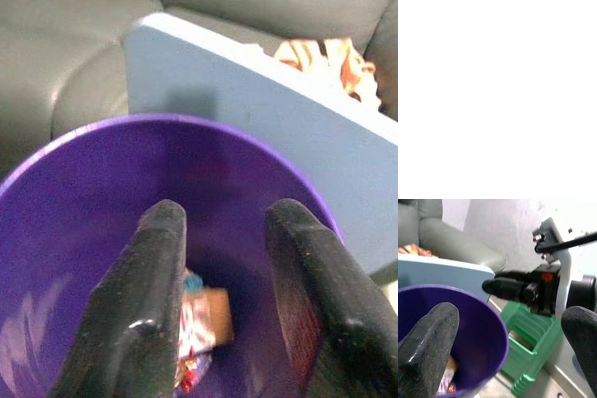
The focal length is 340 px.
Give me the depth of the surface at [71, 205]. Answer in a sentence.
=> Measured from the camera, the surface at [71, 205] is 31.4 cm away.
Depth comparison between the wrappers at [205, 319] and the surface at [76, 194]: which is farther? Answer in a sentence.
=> Of the wrappers at [205, 319] and the surface at [76, 194], the one sitting further away is the wrappers at [205, 319].
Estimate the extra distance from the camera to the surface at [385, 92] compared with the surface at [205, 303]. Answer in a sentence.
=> The additional distance from the camera to the surface at [385, 92], beyond the surface at [205, 303], is 17.5 cm.
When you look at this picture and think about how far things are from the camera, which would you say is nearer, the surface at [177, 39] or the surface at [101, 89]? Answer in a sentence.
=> Between the surface at [101, 89] and the surface at [177, 39], the nearer to the camera turns out to be the surface at [177, 39].
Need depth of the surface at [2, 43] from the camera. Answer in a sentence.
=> The distance between the lens and the surface at [2, 43] is 57.3 cm.
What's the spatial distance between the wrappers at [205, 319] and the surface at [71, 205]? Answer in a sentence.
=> The estimated distance from the surface at [71, 205] to the wrappers at [205, 319] is 23.5 cm.
